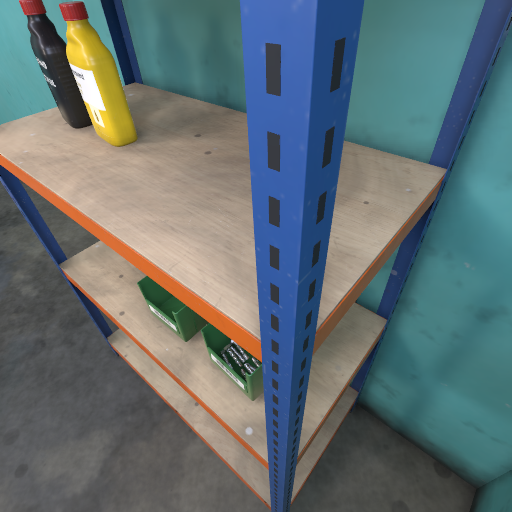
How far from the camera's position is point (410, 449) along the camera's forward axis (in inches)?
42.59

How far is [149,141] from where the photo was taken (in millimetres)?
669

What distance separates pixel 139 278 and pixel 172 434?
58.7 cm

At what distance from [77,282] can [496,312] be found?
1055mm

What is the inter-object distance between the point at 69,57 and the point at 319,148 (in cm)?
63.7

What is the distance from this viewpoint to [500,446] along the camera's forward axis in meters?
0.83

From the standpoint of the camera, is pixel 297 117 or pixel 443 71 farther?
pixel 443 71

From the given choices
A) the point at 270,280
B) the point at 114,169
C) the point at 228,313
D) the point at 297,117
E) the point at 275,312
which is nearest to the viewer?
the point at 297,117

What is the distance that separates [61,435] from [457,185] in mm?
1415

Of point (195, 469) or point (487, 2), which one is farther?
point (195, 469)

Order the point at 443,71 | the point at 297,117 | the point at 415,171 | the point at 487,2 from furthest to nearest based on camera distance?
the point at 415,171 → the point at 443,71 → the point at 487,2 → the point at 297,117

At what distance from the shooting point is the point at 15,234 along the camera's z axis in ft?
6.62

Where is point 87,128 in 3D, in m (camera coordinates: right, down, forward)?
(-0.378, -0.286, 0.734)

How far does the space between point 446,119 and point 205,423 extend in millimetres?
1055

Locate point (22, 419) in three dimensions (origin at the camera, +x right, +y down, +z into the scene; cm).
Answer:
(-86.1, 60.3, 120.7)

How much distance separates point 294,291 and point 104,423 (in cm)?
125.7

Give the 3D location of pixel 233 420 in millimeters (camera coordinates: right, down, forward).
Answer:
(-46, 338, 673)

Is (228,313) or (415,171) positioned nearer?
(228,313)

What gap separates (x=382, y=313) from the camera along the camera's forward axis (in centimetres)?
83.5

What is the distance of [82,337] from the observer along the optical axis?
1.45 m

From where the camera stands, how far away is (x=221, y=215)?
0.47m

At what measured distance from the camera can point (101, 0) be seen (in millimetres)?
827

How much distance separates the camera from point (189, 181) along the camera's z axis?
21.56 inches
